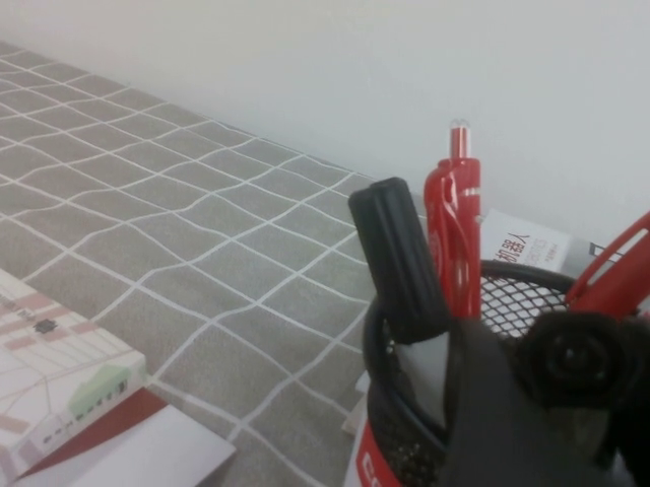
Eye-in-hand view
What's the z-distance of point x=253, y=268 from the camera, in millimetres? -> 347
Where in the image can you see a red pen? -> x=454, y=233
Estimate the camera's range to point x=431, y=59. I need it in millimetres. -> 437
